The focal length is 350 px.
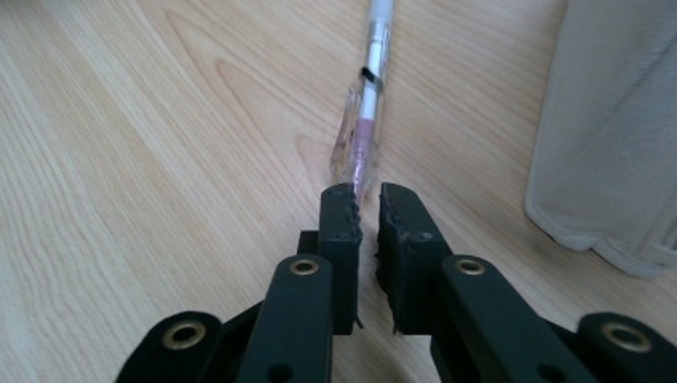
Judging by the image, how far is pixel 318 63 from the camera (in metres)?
0.157

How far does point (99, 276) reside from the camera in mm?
109

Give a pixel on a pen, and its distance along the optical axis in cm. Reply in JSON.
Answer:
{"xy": [364, 120], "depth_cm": 13.5}

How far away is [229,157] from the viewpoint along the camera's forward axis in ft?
0.432

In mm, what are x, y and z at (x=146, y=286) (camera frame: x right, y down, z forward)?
(-60, 30, 108)

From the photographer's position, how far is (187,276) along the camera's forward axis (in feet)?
0.359

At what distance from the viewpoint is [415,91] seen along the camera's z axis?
0.484ft

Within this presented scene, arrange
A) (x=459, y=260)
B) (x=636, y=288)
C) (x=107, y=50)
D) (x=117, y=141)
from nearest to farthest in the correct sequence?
(x=459, y=260), (x=636, y=288), (x=117, y=141), (x=107, y=50)

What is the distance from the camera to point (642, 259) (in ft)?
0.325

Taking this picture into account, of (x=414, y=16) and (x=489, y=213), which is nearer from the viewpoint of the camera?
(x=489, y=213)

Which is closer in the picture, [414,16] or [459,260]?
[459,260]

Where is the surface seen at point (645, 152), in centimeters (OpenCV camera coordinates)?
(6.6, -0.8, 7.4)

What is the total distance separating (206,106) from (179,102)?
0.012m

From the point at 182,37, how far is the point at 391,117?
4.32 inches

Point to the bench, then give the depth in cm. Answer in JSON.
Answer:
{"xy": [146, 160], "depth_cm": 13.1}

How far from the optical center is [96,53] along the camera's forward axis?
0.162 meters

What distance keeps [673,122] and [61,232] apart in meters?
0.169

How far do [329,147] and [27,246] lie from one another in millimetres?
108

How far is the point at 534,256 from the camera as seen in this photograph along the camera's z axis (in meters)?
0.112
